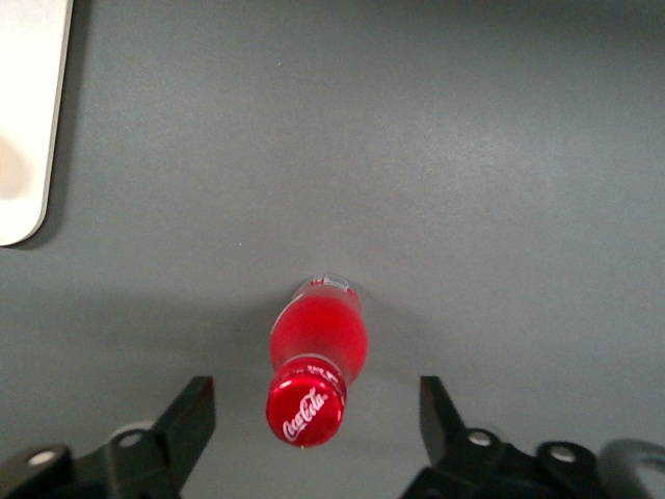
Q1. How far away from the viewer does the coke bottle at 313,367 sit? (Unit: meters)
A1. Roughly 0.146 meters

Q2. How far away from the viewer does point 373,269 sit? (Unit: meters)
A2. Roughly 0.319 meters

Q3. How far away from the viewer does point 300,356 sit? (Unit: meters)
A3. Roughly 0.155 meters

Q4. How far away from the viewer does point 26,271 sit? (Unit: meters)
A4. Roughly 0.318 meters

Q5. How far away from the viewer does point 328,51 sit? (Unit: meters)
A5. Roughly 0.309 meters

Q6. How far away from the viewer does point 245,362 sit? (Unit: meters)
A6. Roughly 0.322 meters

